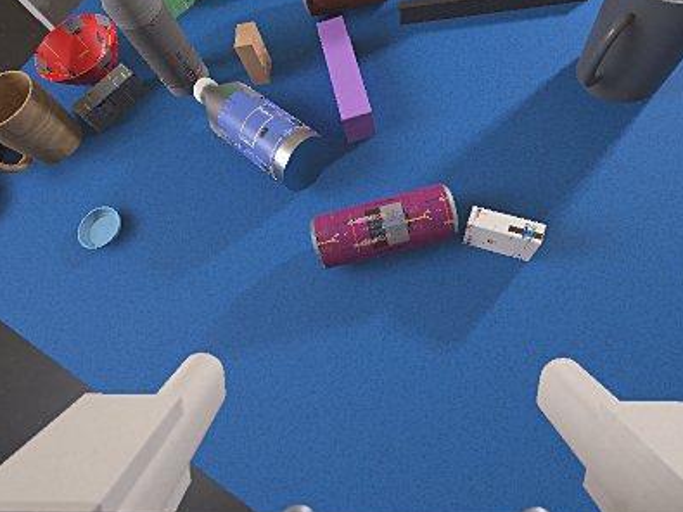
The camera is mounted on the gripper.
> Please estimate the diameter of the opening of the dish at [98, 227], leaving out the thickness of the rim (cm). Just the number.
5
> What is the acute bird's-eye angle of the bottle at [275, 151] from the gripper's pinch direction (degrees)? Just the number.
41
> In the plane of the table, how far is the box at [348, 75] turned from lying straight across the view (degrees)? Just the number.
78
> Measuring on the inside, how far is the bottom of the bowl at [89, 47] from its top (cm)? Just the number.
4
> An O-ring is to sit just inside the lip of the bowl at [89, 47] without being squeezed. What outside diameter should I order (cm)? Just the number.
12
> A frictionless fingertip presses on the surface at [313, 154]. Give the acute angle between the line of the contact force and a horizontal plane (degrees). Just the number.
0
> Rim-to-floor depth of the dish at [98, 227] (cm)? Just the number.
1
